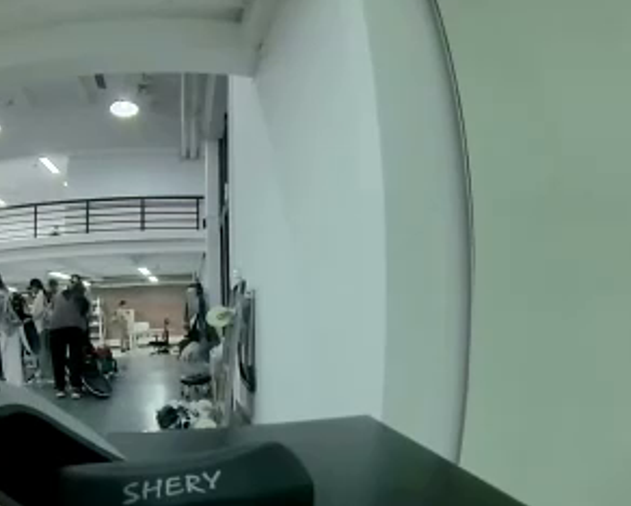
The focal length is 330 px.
Operator: At what distance from the camera does the point at (245, 87) appear?
a. 2.37 m b. 5.10 m
Robot: a
Operator: Find the distance between the point at (31, 269) and the camera.
a. 5.38 m b. 3.12 m
Robot: a
Operator: is the point at (148, 148) further away than 15 m from cam
a. Yes b. No
Robot: b
Operator: Which sits further from the lens, the point at (482, 336) or the point at (240, 357)?
a. the point at (240, 357) b. the point at (482, 336)
Robot: a
